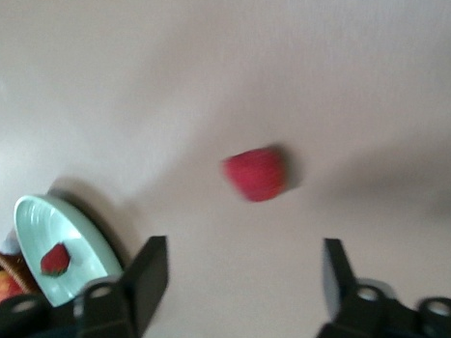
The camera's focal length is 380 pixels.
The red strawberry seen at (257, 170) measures 34 mm across.
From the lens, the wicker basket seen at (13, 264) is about 501 mm away.
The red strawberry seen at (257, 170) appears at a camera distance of 224 mm.
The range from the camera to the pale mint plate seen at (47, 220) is 442 mm.
